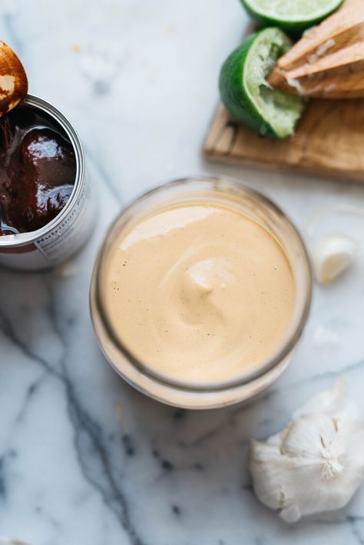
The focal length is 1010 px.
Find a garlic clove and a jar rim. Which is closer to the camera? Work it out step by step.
Garlic clove: at (332, 257), depth: about 45.4 cm
Jar rim: at (145, 368), depth: about 38.9 cm
Comparison: 38.9 < 45.4
Closer to the camera: jar rim
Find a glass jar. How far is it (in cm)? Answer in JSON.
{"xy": [256, 213], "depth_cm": 42.9}
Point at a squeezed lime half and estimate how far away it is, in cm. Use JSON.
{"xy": [256, 86], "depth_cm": 43.9}
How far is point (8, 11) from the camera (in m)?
0.47
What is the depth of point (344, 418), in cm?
44.2
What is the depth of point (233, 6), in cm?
47.3
